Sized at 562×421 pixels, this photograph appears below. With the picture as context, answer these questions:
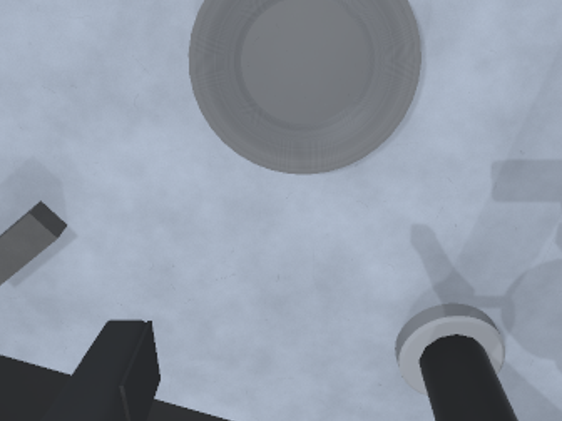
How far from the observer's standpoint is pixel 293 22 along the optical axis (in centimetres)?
37.2

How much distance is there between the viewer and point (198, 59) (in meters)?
0.372

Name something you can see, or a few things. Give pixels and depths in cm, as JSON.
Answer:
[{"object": "block", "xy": [15, 246], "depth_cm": 43.1}, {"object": "plate", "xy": [305, 57], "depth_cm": 38.3}]

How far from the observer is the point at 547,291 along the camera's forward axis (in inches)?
18.53

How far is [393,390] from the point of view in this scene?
1.709 ft

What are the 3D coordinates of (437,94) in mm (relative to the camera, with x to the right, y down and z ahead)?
(110, -82, 397)

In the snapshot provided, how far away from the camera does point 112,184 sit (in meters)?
0.431

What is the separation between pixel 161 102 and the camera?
1.318 feet

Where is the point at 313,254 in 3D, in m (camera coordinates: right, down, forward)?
(0.026, 0.035, 0.457)

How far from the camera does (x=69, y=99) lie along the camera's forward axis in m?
0.401

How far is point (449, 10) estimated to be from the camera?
37.2cm
